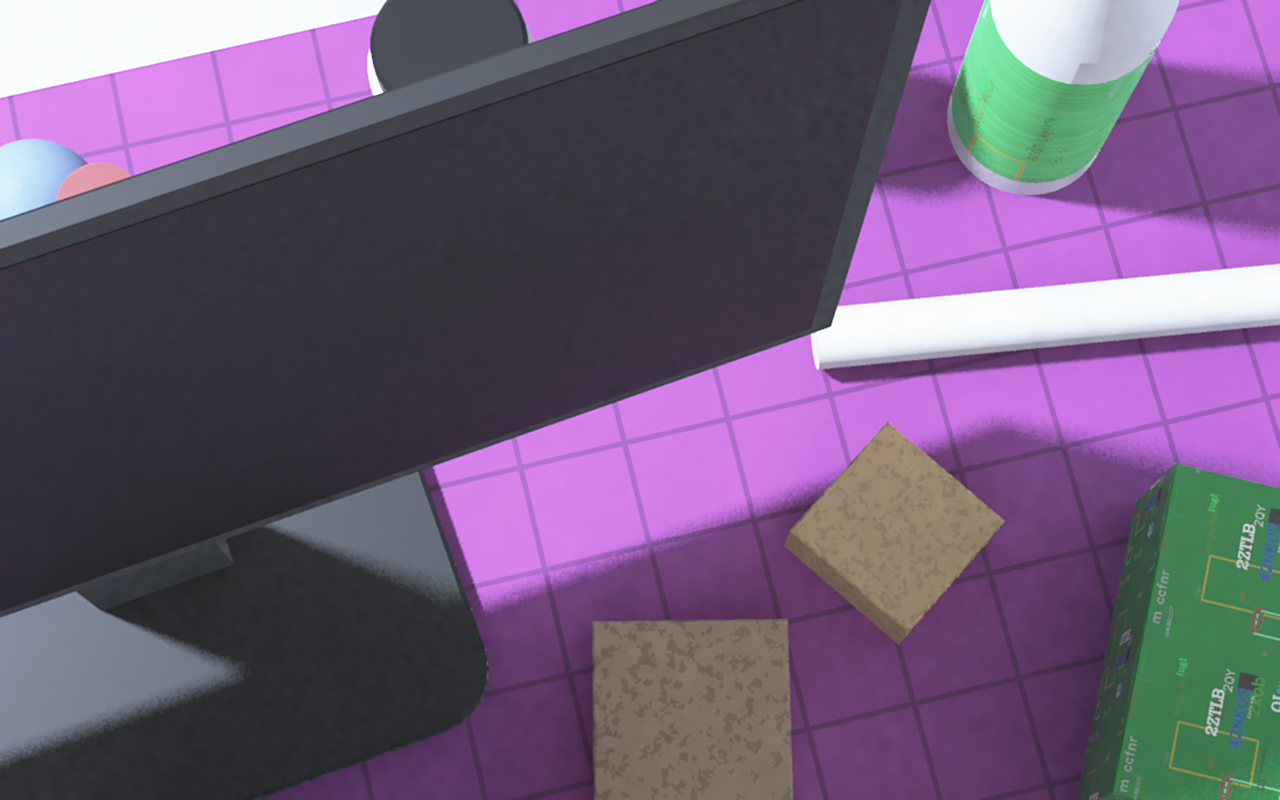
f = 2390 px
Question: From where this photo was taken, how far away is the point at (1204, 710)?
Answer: Roughly 874 mm from the viewpoint.

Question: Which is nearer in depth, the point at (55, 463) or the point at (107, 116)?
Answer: Should be the point at (55, 463).

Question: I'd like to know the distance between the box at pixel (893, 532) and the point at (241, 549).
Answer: I get 258 mm.

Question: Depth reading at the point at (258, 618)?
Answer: The camera is 943 mm from the point at (258, 618).

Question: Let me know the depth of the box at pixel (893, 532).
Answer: I'd estimate 930 mm.

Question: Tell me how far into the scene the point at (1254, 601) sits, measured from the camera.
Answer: That's 884 mm.

